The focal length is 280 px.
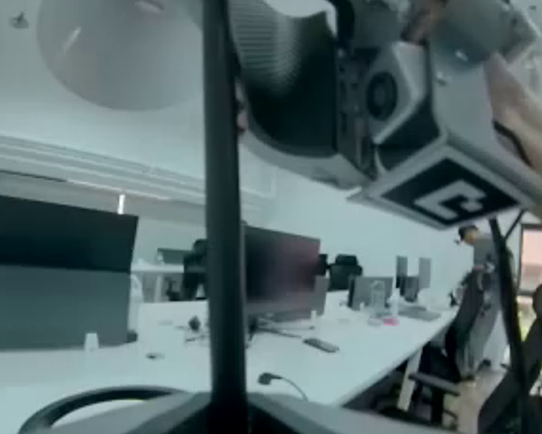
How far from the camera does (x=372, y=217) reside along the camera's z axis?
15.007ft

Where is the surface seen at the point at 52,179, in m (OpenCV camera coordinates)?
(-3.019, -0.634, 3.318)

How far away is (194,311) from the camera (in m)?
1.514

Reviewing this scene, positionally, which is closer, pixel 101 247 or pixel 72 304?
pixel 72 304

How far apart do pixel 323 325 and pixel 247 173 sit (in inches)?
157.98

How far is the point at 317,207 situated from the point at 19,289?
15.775 ft

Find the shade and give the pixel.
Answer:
(110, 25)

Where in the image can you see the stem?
(222, 273)

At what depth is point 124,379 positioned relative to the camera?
2.000 feet

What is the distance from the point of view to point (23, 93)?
259.7 cm

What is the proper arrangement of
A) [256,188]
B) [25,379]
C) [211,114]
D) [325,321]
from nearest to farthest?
[211,114], [25,379], [325,321], [256,188]

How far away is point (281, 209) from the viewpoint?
555.6 centimetres

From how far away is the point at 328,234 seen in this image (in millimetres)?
4934

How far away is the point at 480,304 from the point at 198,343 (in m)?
1.992

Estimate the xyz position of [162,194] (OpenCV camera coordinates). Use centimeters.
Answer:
(-173.7, -39.9, 440.0)

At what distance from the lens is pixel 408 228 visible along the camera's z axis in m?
4.219

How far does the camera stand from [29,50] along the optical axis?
101.95 inches

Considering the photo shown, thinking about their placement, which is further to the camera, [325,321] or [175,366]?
[325,321]

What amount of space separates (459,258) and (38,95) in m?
5.883
